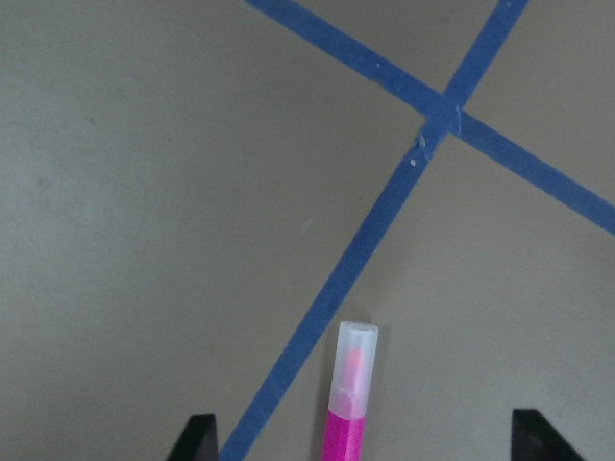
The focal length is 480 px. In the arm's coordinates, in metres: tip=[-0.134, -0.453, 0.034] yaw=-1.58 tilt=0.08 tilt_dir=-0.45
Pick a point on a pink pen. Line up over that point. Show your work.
Pink pen: at (357, 339)
Going straight down, the gripper lands at: (353, 394)
Gap right in the image ≈ 0.002 m
Gap up in the image ≈ 0.022 m
Image right, in the arm's axes = (cos(yaw), sin(yaw)) = (cos(-1.58), sin(-1.58)) = (-0.009, -1.000)
Image up, in the arm's axes = (-sin(yaw), cos(yaw)) = (1.000, -0.009)
Move = gap right × image right + gap up × image up = 0.002 × (-0.009, -1.000) + 0.022 × (1.000, -0.009) = (0.022, -0.002) m
New position = tip + move = (-0.134, -0.453) + (0.022, -0.002) = (-0.112, -0.455) m
Distance to move = √(0.022² + (-0.002)²) = 0.022 m
Lined up to begin with (within 0.02 m)? 0.022 ≥ 0.02, so no
